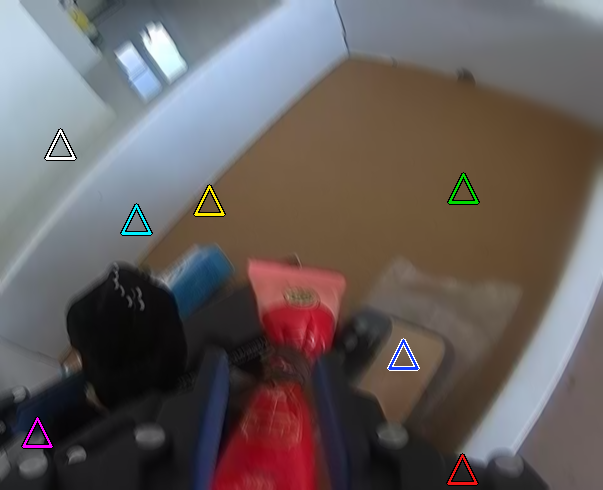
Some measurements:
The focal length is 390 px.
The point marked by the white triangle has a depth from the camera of 1.567 m.
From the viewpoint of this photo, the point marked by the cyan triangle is 0.310 m away.
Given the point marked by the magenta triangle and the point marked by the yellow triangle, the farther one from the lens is the point marked by the yellow triangle.
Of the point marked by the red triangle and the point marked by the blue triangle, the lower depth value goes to the point marked by the red triangle.
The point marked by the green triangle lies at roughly 0.275 m from the camera.
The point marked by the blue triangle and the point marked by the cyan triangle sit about 0.237 m from each other.
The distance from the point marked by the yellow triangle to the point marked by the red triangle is 0.320 m.
